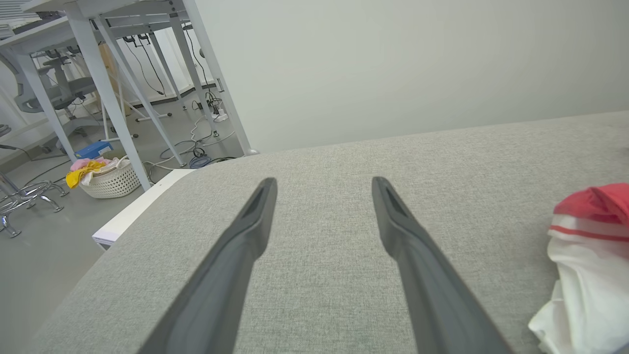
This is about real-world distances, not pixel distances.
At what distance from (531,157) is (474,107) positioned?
35.4 centimetres

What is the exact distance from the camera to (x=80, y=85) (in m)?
1.882

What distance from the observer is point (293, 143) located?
68.9cm

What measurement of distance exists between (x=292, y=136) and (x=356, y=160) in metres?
0.369

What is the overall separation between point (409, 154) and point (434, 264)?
0.920ft

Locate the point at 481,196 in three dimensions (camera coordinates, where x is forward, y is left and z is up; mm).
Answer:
(230, -164, -27)

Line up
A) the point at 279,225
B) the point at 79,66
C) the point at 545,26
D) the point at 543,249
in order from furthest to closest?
the point at 79,66
the point at 545,26
the point at 279,225
the point at 543,249

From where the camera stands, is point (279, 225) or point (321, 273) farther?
point (279, 225)

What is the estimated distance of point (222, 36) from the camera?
545 mm

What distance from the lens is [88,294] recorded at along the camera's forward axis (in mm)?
243

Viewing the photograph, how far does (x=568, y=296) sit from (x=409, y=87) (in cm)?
49.8

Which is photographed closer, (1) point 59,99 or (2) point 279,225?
(2) point 279,225

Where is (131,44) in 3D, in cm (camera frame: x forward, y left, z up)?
(203.1, 159.6, 109.5)

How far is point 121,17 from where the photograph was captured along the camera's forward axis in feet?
3.423

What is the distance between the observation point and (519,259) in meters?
0.173

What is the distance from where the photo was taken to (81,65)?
6.563 feet

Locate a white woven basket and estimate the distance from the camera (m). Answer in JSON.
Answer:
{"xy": [112, 183], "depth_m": 1.081}

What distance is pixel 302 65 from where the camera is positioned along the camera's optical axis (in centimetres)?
56.0

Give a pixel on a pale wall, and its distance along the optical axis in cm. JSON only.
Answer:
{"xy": [417, 59], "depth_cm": 52.0}
